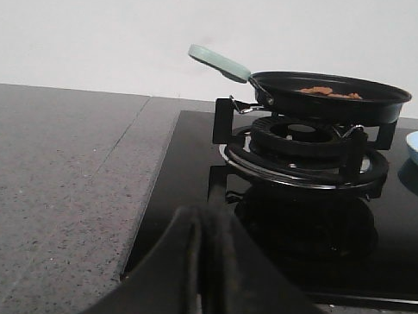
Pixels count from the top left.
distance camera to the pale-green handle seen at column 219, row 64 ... 38.5 cm.
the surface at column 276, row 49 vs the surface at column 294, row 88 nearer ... The surface at column 294, row 88.
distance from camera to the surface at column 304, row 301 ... 7.4 cm.
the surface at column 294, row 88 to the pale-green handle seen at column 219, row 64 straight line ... 16.7 cm.
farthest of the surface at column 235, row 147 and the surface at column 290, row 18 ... The surface at column 290, row 18.
